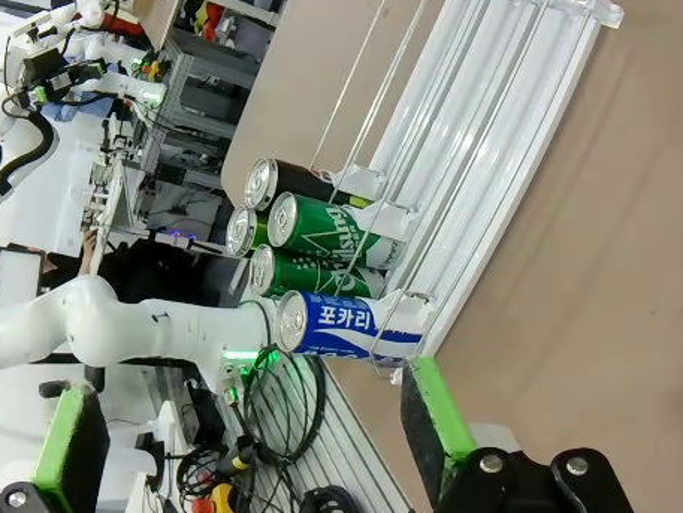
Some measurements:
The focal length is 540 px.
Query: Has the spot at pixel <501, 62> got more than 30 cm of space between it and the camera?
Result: yes
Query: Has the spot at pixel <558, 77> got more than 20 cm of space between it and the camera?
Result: yes
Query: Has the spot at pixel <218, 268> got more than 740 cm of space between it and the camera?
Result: no
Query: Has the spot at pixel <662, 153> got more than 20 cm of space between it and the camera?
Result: yes
